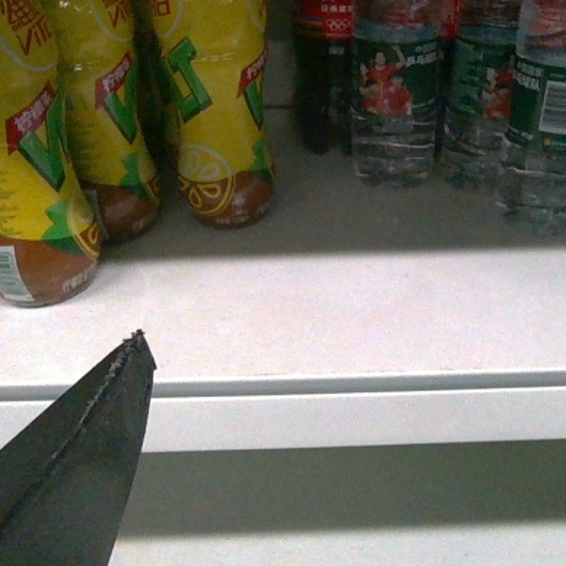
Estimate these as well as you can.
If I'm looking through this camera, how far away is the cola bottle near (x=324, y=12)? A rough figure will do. 45 cm
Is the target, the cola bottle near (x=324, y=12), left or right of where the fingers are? Left
